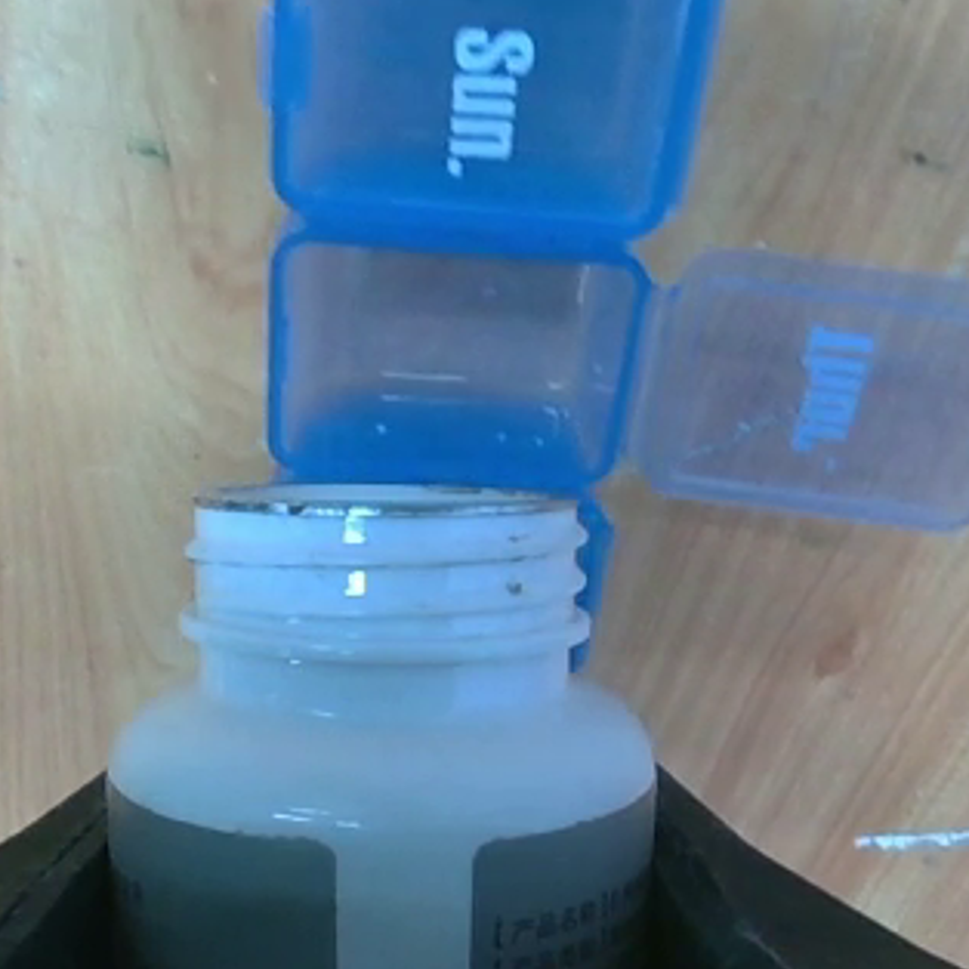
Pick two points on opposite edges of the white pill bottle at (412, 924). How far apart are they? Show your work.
True size ≈ 4.4 cm
Endpoints: (118, 924), (643, 924)
Size in the image = 643 - 118 = 525 px
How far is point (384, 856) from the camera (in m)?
0.088
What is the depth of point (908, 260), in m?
0.143
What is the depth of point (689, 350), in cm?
12.5
